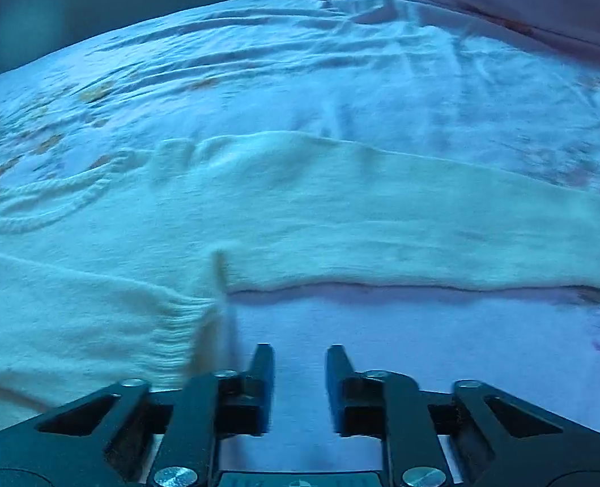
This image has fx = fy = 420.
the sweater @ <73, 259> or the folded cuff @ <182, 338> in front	the folded cuff
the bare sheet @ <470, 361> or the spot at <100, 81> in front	the bare sheet @ <470, 361>
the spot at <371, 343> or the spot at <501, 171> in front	the spot at <371, 343>
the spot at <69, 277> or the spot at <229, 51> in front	the spot at <69, 277>
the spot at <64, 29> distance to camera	57.9 inches
